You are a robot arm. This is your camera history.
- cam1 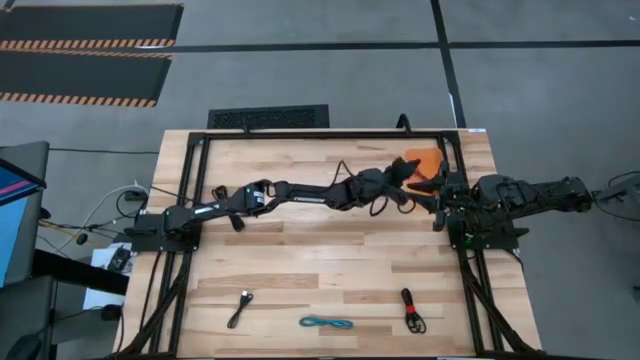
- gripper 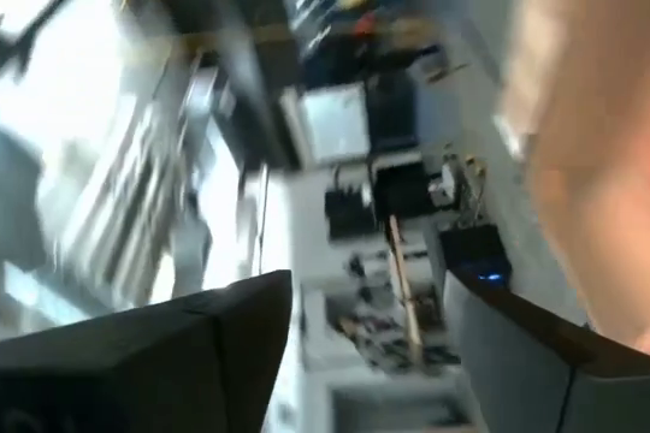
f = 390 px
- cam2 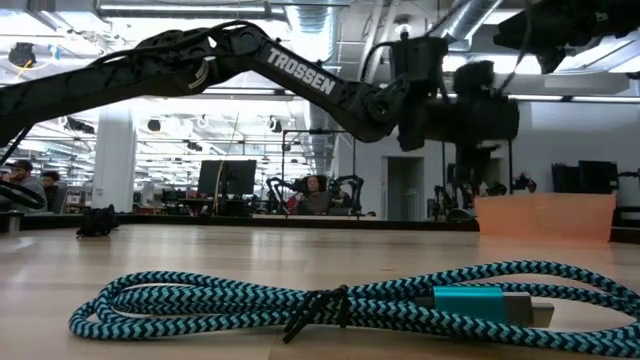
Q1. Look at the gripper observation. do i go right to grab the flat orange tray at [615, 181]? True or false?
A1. True

